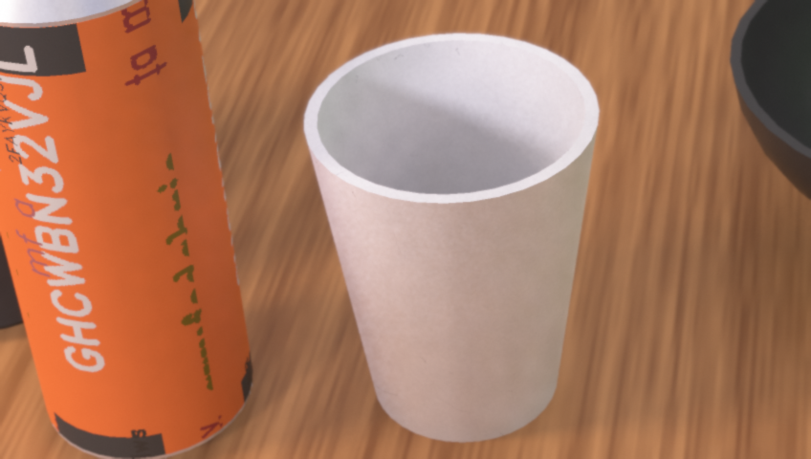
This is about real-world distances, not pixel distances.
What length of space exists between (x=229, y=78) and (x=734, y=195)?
16.9 cm

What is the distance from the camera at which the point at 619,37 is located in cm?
57.8

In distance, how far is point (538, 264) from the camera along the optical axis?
1.317ft

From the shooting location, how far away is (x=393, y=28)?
59.1 cm

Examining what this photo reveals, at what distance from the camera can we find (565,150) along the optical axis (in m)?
0.42

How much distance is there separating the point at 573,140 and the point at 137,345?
0.11m

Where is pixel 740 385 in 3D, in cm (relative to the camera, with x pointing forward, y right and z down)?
(44.8, 8.5, 4.0)

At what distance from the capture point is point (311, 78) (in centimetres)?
57.0

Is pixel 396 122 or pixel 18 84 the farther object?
pixel 396 122

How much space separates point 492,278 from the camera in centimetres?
39.7

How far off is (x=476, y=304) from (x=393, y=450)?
55 mm

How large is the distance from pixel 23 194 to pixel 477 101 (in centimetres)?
11.5

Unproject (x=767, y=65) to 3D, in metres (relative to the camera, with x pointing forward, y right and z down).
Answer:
(0.513, 0.105, -0.048)

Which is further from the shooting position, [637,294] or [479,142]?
[637,294]

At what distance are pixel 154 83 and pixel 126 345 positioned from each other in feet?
0.23

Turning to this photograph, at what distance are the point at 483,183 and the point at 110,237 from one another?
0.10 m

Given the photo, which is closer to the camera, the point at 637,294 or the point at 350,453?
the point at 350,453

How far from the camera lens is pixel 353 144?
429 mm

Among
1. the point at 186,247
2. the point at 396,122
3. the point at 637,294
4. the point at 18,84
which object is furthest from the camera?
the point at 637,294

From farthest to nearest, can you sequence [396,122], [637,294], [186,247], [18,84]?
[637,294] > [396,122] > [186,247] > [18,84]

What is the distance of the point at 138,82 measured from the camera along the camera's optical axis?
1.219ft

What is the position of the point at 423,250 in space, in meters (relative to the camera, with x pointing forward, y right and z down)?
(0.390, 0.004, 0.005)

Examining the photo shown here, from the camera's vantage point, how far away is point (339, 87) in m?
0.42
